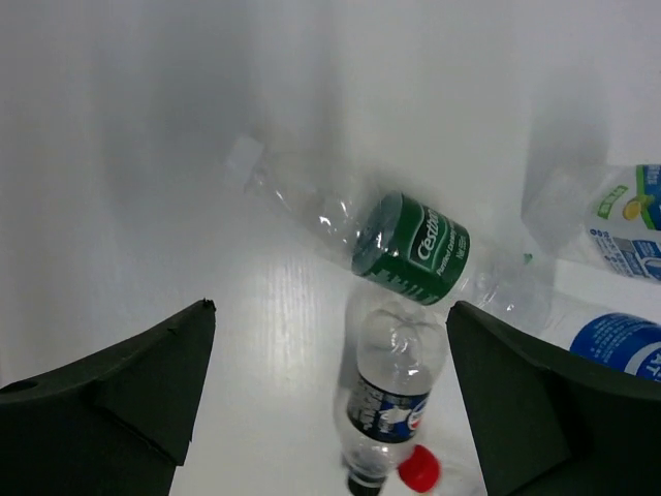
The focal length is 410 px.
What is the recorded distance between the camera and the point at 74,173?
262mm

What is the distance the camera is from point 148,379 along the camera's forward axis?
0.320 ft

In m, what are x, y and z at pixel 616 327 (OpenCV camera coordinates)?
(0.162, 0.043, 0.235)

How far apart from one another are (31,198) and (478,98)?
320 millimetres

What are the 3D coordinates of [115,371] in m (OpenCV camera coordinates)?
(-0.047, 0.025, 0.086)

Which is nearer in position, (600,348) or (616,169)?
(600,348)

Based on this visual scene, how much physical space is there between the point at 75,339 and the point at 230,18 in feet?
0.80

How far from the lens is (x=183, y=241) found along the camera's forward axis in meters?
0.28

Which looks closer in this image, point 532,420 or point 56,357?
point 532,420

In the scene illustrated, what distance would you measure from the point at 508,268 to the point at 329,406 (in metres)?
0.19

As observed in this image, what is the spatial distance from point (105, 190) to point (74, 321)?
9.4cm

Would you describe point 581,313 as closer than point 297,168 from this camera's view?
No

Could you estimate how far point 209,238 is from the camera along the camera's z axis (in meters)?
0.29

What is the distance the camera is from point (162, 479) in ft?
0.34

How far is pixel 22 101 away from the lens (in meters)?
0.25

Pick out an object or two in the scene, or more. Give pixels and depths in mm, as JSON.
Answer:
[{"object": "green-labelled bottle", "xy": [413, 248], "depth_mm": 252}, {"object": "red-capped bottle", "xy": [419, 470], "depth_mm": 310}]

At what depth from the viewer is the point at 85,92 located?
25.5 centimetres

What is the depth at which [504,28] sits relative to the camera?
0.30m
